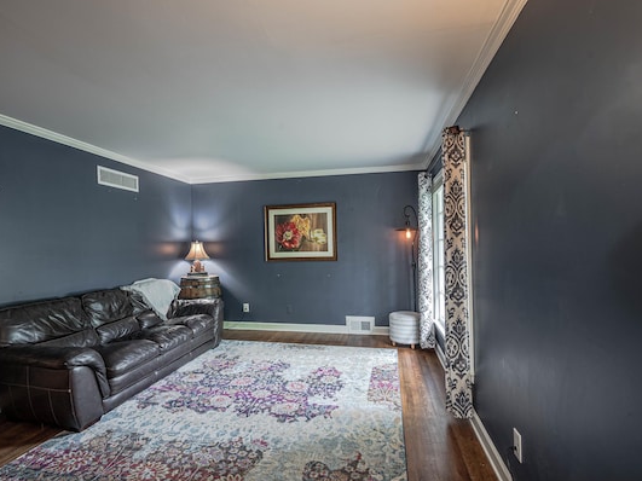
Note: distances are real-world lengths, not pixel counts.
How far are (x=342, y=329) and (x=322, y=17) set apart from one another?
13.8 ft

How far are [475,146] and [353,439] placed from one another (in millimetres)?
2184

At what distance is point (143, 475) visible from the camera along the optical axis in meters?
1.96

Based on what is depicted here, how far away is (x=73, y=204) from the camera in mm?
3461

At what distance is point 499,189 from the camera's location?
1.92 m

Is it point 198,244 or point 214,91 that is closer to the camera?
point 214,91

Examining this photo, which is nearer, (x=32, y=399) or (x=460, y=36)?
(x=460, y=36)

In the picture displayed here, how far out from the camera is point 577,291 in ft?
3.94

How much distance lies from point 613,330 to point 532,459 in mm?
916

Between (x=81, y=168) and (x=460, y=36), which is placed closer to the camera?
(x=460, y=36)

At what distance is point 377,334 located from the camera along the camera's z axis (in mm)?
4969

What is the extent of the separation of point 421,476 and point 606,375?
1.37m

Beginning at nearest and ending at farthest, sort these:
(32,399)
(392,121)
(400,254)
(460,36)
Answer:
(460,36) → (32,399) → (392,121) → (400,254)

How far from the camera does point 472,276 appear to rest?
99.8 inches

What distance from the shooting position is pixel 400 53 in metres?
2.07

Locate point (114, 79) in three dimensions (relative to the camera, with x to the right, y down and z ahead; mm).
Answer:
(-1394, -1087, 2201)

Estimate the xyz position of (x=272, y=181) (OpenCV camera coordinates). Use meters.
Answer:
(-0.77, -0.93, 5.29)

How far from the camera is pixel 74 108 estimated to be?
266 centimetres

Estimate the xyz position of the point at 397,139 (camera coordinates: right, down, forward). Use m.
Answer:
(0.83, -1.11, 3.73)

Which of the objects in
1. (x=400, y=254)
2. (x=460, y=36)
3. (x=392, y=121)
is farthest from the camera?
(x=400, y=254)

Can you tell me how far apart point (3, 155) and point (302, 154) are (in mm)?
2913

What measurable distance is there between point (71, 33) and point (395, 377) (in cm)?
362

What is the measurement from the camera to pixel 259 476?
1.95m
